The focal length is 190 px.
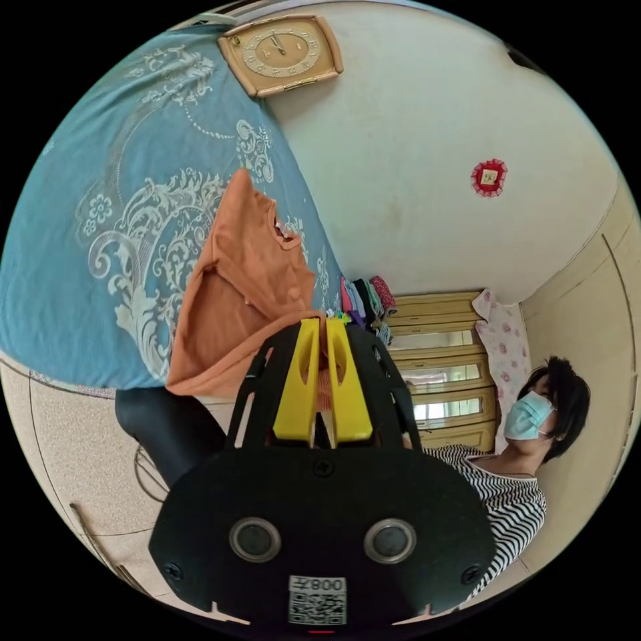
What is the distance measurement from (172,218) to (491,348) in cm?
271.8

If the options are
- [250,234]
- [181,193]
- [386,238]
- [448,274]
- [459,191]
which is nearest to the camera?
[181,193]

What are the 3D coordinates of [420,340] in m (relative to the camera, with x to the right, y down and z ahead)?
(1.206, 0.182, 2.130)

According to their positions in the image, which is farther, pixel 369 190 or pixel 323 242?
pixel 323 242

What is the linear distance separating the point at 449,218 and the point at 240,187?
4.740ft

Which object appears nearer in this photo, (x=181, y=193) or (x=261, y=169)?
(x=181, y=193)

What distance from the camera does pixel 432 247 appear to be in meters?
1.43

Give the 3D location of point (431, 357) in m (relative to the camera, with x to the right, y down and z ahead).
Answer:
(1.315, 0.387, 2.022)

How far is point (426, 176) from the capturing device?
0.81m

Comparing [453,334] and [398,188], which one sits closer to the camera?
[398,188]

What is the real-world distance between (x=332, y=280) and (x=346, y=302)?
0.35 meters

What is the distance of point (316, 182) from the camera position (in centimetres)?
92.9

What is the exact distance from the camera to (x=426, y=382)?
1.98 m

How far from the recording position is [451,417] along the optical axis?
1761mm

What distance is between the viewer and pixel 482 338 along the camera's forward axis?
1751 mm

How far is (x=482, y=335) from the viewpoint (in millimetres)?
1762

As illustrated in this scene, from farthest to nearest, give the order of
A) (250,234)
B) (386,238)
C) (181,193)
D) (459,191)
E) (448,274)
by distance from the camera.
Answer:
1. (448,274)
2. (386,238)
3. (459,191)
4. (250,234)
5. (181,193)

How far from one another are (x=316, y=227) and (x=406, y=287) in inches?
58.91

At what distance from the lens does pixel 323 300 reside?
1209 mm

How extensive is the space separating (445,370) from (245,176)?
2495 millimetres

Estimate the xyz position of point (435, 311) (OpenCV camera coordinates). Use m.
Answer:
(1.421, -0.174, 2.107)

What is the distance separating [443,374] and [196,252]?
2.49 metres

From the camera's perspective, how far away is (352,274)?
1922mm
